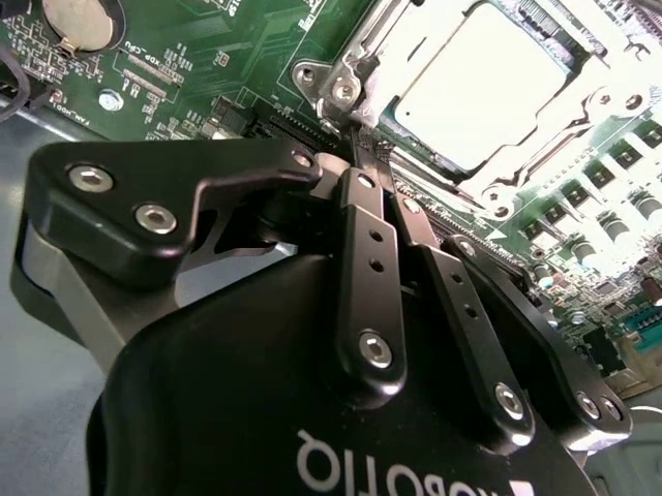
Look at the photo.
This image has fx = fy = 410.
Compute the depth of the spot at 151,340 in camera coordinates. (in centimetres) about 6.1 centimetres
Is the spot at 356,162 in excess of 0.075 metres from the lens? yes
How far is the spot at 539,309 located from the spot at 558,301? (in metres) about 0.010 metres
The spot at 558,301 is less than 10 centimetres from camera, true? no
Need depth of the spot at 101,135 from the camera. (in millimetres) about 153 millimetres
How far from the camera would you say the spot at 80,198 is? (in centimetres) about 6.9 centimetres
